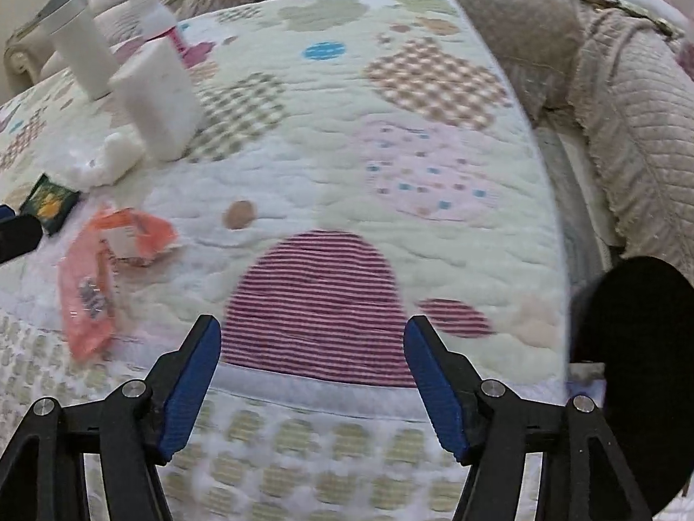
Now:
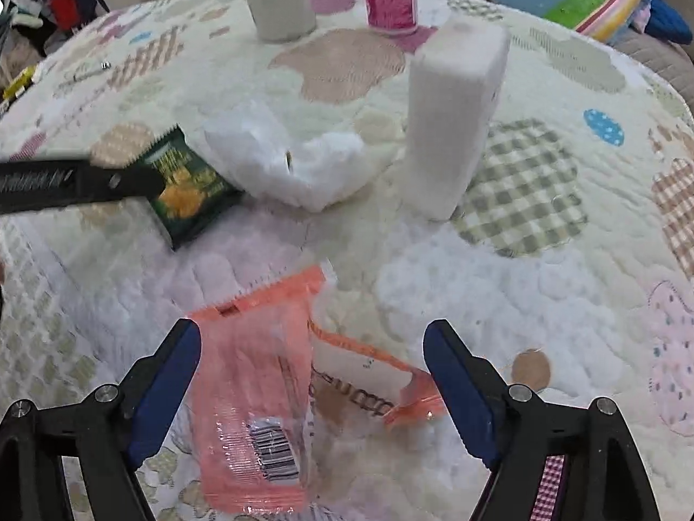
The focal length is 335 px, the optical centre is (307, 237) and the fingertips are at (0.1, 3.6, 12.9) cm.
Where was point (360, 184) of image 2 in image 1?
[134, 159]
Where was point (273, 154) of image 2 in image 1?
[85, 161]
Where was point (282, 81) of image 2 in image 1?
[100, 122]
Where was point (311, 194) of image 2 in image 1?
[104, 173]
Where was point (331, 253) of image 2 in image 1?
[123, 201]
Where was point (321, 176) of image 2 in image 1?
[103, 160]
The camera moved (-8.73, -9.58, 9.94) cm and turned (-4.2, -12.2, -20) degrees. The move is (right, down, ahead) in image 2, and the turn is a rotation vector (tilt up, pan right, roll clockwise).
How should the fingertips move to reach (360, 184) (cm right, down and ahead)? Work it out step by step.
In image 1: (134, 159)
Lens distortion: too large to triangulate
Depth: about 17.4 cm
Right of the camera = (x - centre x) * depth / focal length = (360 - 307) * 17.4 / 335 = 2.8 cm
Down from the camera = (y - centre y) * depth / focal length = (184 - 237) * 17.4 / 335 = -2.8 cm
From the fingertips = (right, down, depth) - fingertips = (2.8, -2.8, 17.4) - (0.1, 3.6, 12.9) = (2.7, -6.4, 4.5) cm
If I closed now, would that point be between the fingertips? no
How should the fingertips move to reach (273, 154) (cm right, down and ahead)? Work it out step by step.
In image 1: (85, 161)
Lens distortion: too large to triangulate
Depth: about 16.5 cm
Right of the camera = (x - centre x) * depth / focal length = (273 - 307) * 16.5 / 335 = -1.7 cm
Down from the camera = (y - centre y) * depth / focal length = (154 - 237) * 16.5 / 335 = -4.1 cm
From the fingertips = (right, down, depth) - fingertips = (-1.7, -4.1, 16.5) - (0.1, 3.6, 12.9) = (-1.8, -7.7, 3.6) cm
If I closed now, would that point be between the fingertips? no
